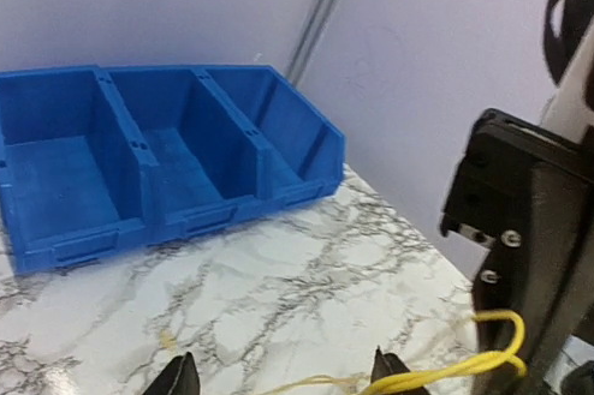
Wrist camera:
Query: how far is the blue bin located at column 119, row 159 off the gripper centerline, left or right? Tell me briefly.
Result: Best guess: 18.5 centimeters to the left.
Query: How far is the blue bin located at column 119, row 159 from me, looking through this camera? Answer in a sentence.
Result: Its depth is about 43.6 centimeters.
